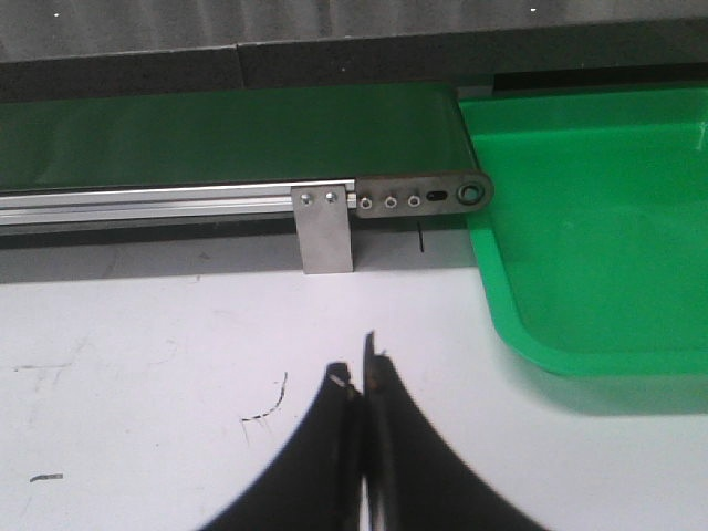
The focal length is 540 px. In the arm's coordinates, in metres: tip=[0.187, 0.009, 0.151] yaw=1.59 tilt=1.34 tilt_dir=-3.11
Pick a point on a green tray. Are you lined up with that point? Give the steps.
Green tray: at (597, 222)
Spot straight below the gripper: below the picture
Offset right in the picture ~ 0.163 m
Offset up in the picture ~ 0.255 m
Picture right, in the arm's axes = (cos(yaw), sin(yaw)) = (cos(1.59), sin(1.59)) = (-0.019, 1.000)
Picture up, in the arm's axes = (-sin(yaw), cos(yaw)) = (-1.000, -0.019)
Move = offset right * picture right + offset up * picture up = 0.163 * (-0.019, 1.000) + 0.255 * (-1.000, -0.019) = (-0.258, 0.158) m
Target = tip + move = (0.187, 0.009) + (-0.258, 0.158) = (-0.071, 0.167) m
Distance to move = sqrt((-0.258)**2 + 0.158**2) = 0.303 m
Lined up (within 0.02 m)? 0.303 >= 0.02, so no
